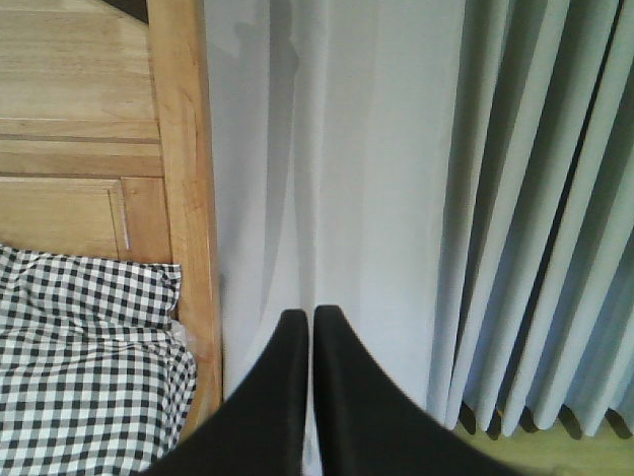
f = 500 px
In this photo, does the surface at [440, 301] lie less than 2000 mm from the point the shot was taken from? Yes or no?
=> Yes
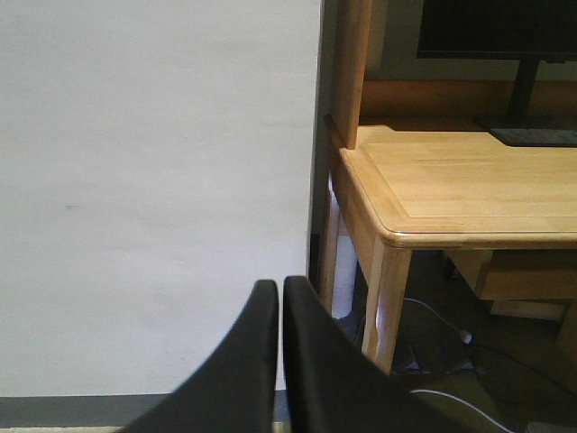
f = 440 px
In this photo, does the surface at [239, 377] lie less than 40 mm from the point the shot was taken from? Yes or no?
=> No
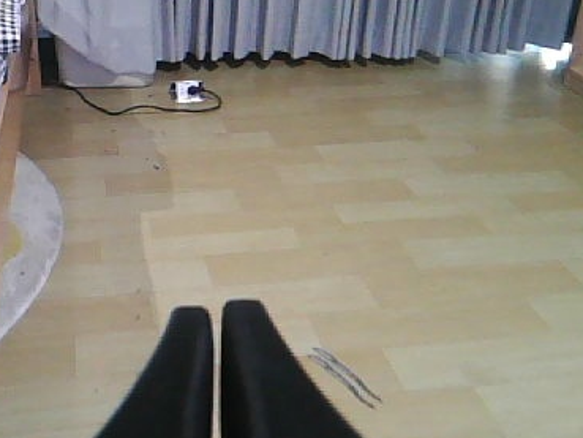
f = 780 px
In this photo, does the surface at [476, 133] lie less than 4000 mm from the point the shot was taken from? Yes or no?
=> Yes
